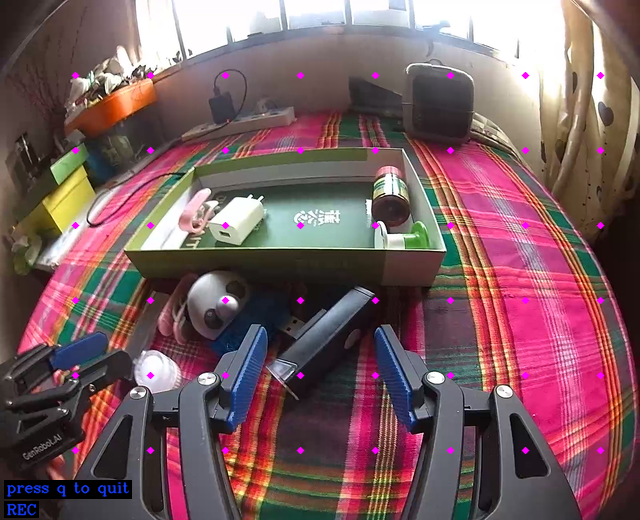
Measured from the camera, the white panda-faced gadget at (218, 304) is 13.6 centimetres away.
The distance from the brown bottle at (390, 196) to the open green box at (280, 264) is 9.6 centimetres.
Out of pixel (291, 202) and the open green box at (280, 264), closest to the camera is the open green box at (280, 264).
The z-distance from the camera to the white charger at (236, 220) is 18.7 centimetres.
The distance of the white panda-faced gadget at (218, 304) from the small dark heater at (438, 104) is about 38.6 centimetres.
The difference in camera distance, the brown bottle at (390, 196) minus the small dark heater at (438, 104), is -10.3 centimetres.
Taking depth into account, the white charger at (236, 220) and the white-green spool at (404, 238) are 12.7 centimetres apart.
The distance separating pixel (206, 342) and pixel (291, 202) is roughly 14.8 centimetres.
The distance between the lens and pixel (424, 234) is 14.3 centimetres.
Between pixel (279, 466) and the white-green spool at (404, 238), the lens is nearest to pixel (279, 466).
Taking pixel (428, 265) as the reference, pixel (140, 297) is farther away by 3.4 centimetres.
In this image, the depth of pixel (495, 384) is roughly 10.5 centimetres.
